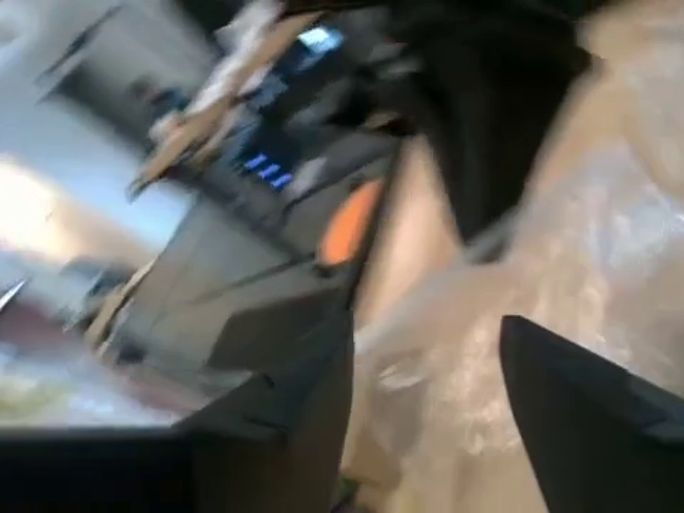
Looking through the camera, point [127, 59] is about 4268mm away.
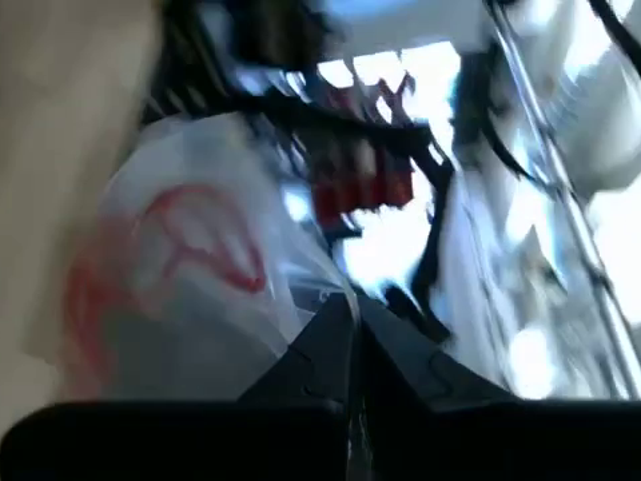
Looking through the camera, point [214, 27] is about 718mm away.
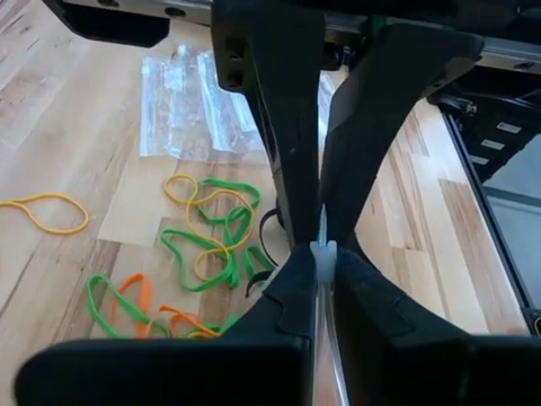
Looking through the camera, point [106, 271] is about 279mm away.
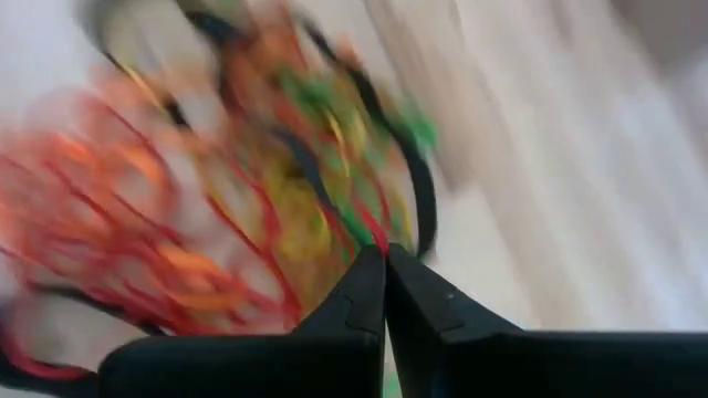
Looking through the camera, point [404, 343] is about 80mm away.
